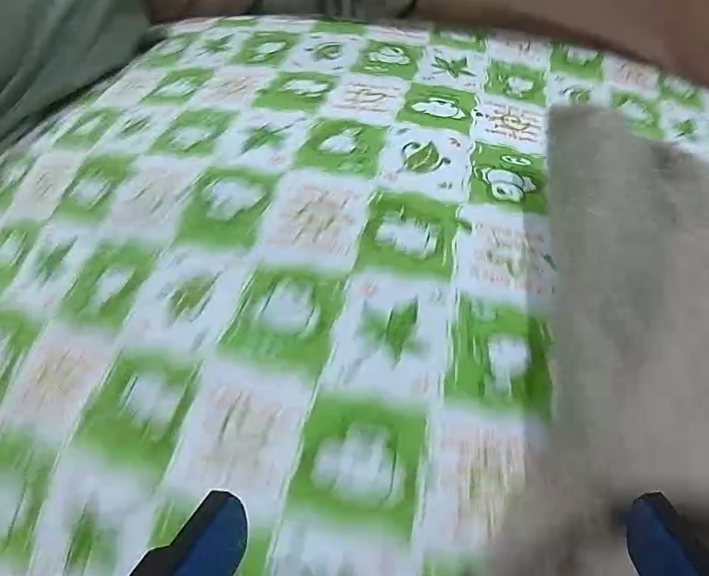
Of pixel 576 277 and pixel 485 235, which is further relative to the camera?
pixel 485 235

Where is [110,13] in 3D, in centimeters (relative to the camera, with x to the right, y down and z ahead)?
(-19.2, -21.3, 30.3)

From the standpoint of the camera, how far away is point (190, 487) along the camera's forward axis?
0.464 feet

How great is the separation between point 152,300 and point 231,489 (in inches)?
3.36

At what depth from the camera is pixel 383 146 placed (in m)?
0.239

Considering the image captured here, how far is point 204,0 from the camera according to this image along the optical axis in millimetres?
345

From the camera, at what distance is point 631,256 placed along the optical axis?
0.545 feet

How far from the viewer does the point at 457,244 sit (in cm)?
20.1

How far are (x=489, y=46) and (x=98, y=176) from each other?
0.842 feet

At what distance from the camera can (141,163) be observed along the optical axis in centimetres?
24.0

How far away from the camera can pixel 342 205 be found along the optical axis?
0.215 metres

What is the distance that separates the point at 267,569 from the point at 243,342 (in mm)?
80

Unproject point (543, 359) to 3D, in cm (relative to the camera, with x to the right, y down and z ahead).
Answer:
(6.8, 2.5, 16.8)

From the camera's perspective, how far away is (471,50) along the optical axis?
0.302m

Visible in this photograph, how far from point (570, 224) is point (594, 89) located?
0.171 meters

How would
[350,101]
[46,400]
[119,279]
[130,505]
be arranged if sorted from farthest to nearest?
[350,101]
[119,279]
[46,400]
[130,505]

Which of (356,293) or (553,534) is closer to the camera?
(553,534)

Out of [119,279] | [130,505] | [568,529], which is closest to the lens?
[568,529]

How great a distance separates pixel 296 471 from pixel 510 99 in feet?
0.778

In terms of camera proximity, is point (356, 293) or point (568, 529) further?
point (356, 293)

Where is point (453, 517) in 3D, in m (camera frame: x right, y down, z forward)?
(0.028, 0.068, 0.133)

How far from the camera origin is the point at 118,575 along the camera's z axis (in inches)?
4.73

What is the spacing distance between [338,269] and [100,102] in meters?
0.227
